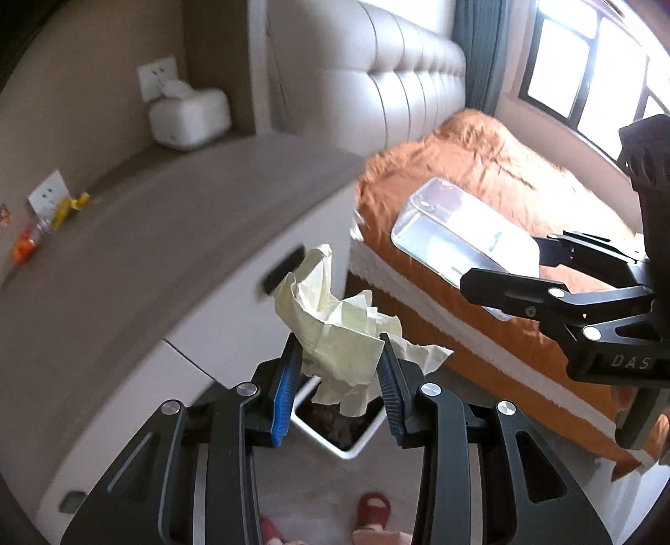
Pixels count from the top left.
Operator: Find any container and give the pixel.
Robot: [461, 243]
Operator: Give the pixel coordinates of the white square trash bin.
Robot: [356, 442]
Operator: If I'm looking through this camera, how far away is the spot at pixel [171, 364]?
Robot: The spot at pixel [171, 364] sits about 211 mm away.
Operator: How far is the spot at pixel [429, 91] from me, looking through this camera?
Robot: It's about 868 mm away.
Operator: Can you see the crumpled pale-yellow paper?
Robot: yep
